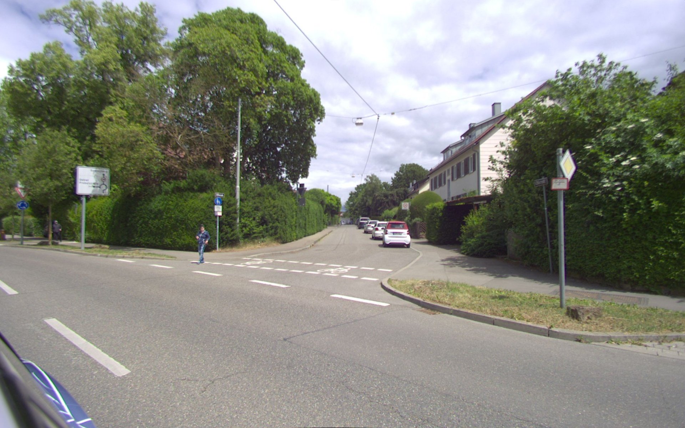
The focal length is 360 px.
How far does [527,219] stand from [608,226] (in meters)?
3.37

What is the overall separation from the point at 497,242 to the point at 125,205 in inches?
906

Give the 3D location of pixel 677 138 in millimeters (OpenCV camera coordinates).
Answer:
(7370, -1561, 7705)

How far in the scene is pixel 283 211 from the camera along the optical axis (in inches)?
920

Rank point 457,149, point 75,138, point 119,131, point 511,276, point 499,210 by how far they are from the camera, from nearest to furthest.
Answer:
point 511,276 < point 499,210 < point 119,131 < point 75,138 < point 457,149

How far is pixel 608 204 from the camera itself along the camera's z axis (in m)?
8.53

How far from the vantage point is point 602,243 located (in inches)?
345

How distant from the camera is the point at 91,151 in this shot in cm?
3207

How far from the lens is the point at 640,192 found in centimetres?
802

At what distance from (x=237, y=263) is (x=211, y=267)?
5.06 feet

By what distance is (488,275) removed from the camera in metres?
10.5

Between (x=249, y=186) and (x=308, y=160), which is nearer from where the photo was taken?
(x=249, y=186)

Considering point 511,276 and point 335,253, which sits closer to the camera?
point 511,276

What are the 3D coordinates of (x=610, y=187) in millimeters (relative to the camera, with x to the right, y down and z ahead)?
(6429, -579, 8370)

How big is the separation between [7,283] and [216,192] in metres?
11.6

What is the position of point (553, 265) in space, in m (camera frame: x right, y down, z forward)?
(6.42, 1.53, 10.56)

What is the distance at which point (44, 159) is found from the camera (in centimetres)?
2220

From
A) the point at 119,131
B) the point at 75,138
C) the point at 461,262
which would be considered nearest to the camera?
the point at 461,262

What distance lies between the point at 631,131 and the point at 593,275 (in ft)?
11.7

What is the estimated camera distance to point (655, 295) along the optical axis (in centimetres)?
765

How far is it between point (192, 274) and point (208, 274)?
1.52 feet

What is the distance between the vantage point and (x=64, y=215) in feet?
106

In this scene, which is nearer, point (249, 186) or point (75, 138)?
point (249, 186)
